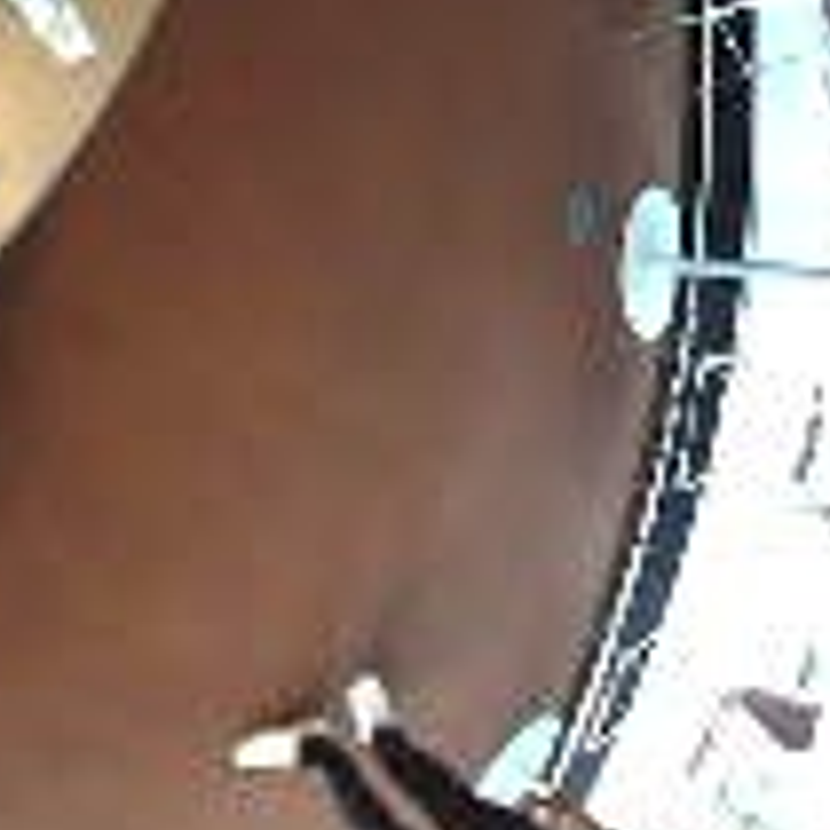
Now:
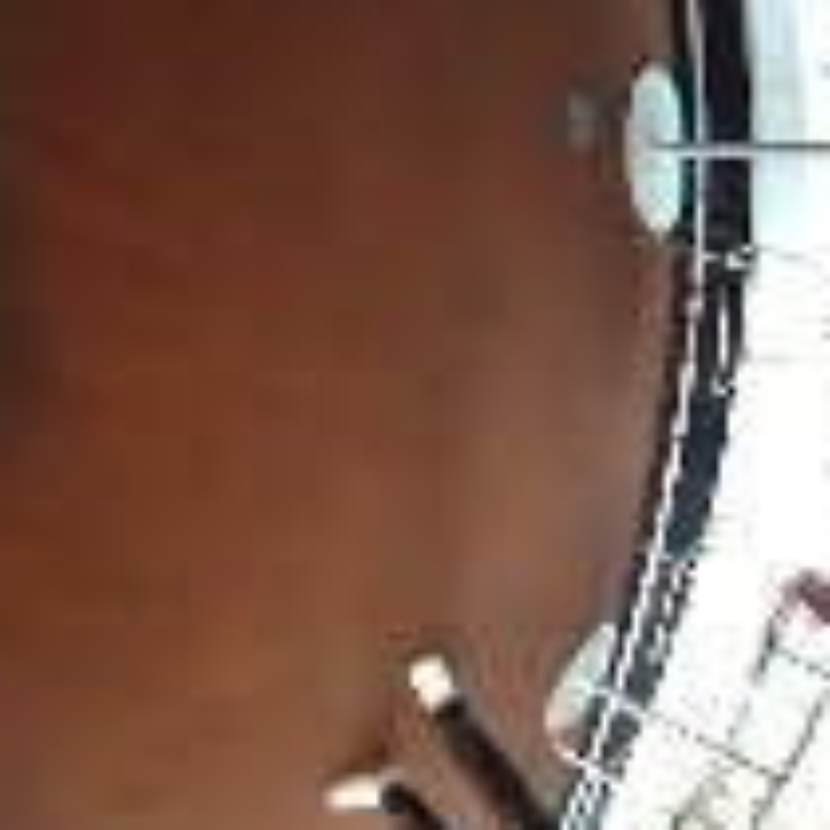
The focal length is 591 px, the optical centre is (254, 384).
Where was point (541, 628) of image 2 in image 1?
[485, 690]
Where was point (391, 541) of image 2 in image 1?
[349, 551]
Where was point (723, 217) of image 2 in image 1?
[710, 331]
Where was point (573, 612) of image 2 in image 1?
[519, 678]
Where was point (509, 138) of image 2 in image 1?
[511, 215]
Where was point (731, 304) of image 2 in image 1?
[708, 411]
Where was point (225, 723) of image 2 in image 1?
[161, 687]
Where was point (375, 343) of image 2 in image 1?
[363, 359]
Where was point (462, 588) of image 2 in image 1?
[413, 626]
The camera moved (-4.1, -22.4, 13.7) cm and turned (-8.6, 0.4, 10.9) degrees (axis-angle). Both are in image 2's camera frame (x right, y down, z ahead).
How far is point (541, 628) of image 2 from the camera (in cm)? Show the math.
Same point in image 1: (485, 690)
Lens distortion: too large to triangulate
Depth by eye ≈ 193.6 cm
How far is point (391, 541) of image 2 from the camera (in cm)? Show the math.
Same point in image 1: (349, 551)
Lens distortion: small
Corrected for the turn = (349, 551) rotated by (8.6, -0.4, -10.9) degrees = (363, 439)
Parallax in y = 439 - 541 = -102 px
Pixels from centre = 439 - 384 = 55 px
Depth = (focal length * move down - pixels from centre * move ahead) / parallax = (591 * (-22.4) - 55 * 13.7) / (-102) = (-13238.4 - 753.5) / (-102) = -13991.9 / (-102) = 137.2 cm
